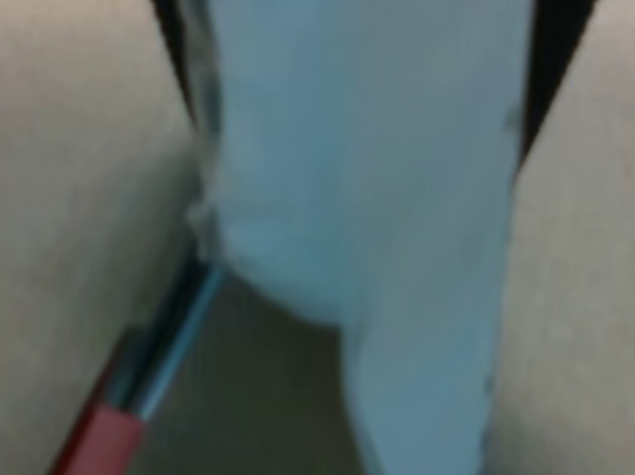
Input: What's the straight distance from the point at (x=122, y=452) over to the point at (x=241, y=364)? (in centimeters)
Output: Around 1.4cm.
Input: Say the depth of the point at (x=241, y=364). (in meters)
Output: Somewhere near 0.110m.
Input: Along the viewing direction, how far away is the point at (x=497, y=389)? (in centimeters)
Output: I'd estimate 11.0cm.
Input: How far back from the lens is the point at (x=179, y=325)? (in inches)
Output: Roughly 4.4in.
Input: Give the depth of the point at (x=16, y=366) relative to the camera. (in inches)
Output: 4.2in, roughly.
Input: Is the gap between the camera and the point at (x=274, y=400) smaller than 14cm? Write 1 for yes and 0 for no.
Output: 1
